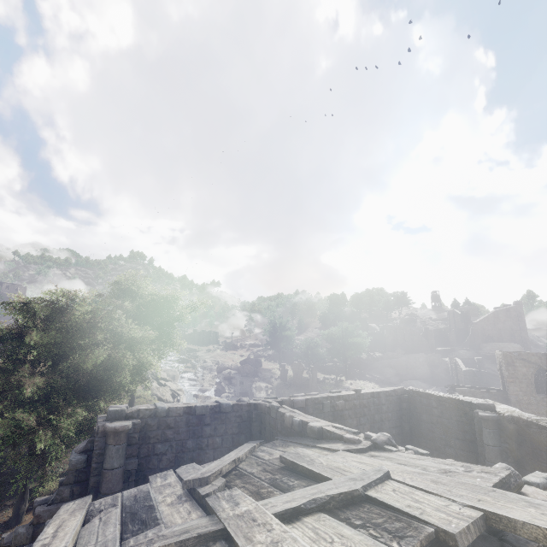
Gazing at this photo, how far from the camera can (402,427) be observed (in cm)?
1575

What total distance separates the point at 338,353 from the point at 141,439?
59115 mm

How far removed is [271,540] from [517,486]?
4.05 metres

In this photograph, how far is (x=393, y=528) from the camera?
357cm

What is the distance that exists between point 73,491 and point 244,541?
804 centimetres

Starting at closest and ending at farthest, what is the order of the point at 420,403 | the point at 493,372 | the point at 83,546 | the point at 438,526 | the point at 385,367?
the point at 438,526 → the point at 83,546 → the point at 420,403 → the point at 493,372 → the point at 385,367

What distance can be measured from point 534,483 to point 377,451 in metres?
2.77

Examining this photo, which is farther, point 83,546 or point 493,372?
point 493,372

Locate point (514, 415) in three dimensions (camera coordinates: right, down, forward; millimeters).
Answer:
(10357, 6126, 11773)

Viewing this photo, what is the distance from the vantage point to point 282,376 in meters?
56.5

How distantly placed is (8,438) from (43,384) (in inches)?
75.4

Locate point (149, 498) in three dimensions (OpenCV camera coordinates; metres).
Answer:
(-2.94, 5.32, 6.46)

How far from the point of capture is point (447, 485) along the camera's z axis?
4.35m

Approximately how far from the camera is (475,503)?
147 inches

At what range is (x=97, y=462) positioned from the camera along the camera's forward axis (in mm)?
8648

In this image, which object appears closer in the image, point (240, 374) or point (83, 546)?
point (83, 546)

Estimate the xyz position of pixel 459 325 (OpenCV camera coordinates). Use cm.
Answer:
(5251, 1461, 7725)

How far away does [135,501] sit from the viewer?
648cm

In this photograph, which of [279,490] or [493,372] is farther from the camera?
[493,372]

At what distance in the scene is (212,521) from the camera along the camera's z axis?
4480 mm

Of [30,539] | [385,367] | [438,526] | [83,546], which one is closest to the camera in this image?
[438,526]

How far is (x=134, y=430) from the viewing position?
931 cm

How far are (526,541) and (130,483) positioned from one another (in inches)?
402
